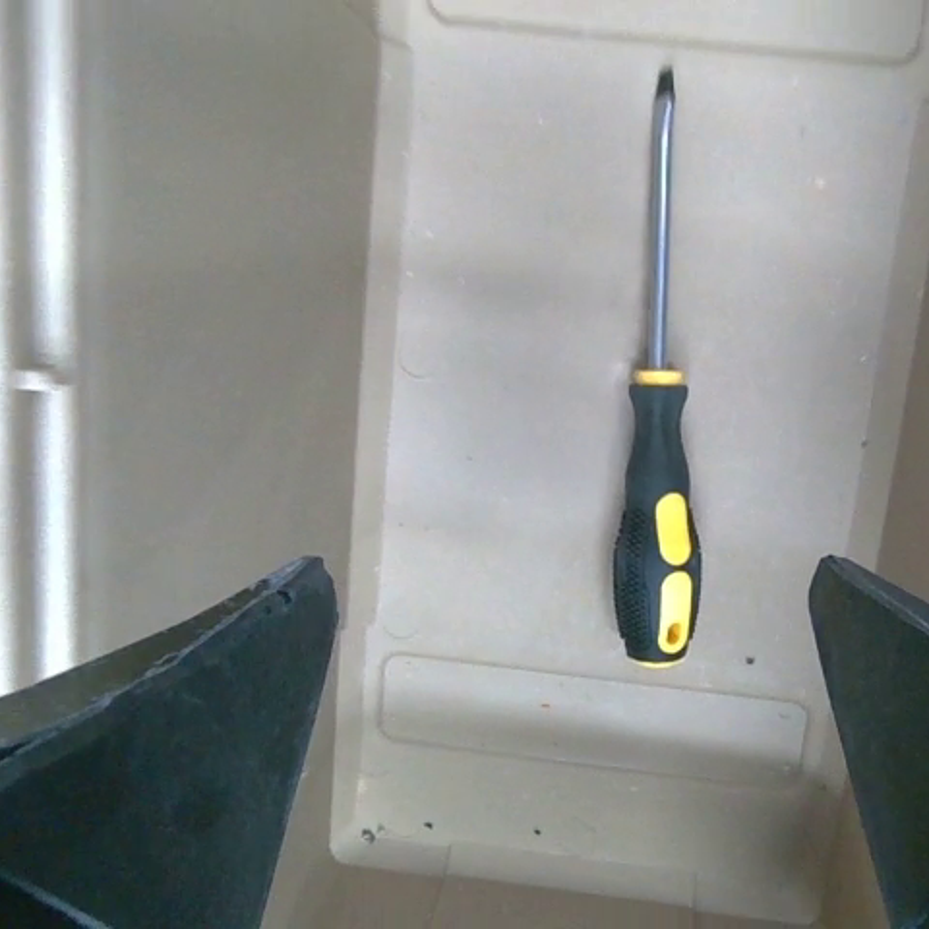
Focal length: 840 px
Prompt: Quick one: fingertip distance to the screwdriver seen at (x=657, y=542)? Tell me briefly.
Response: The screwdriver seen at (x=657, y=542) sits 13.1 cm from the gripper's fingertips.

